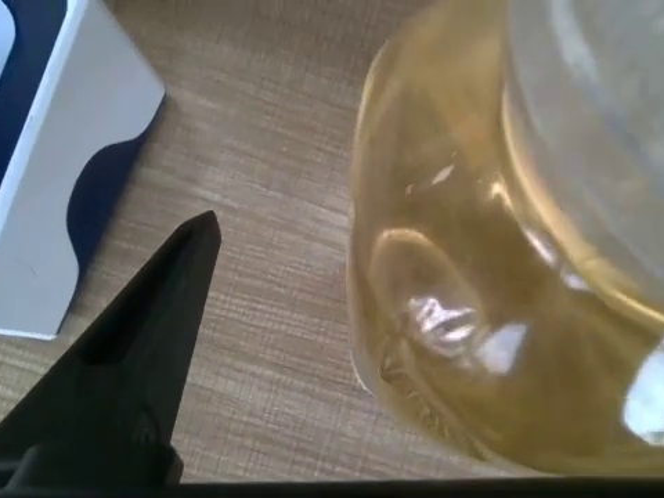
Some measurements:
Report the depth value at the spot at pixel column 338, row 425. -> Roughly 171 mm from the viewpoint.
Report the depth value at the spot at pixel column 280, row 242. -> Roughly 182 mm from the viewpoint.
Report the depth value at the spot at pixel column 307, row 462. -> Roughly 168 mm from the viewpoint.
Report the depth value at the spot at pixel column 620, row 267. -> Roughly 182 mm from the viewpoint.
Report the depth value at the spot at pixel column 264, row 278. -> Roughly 179 mm from the viewpoint.
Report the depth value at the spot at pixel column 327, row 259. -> Roughly 181 mm from the viewpoint.
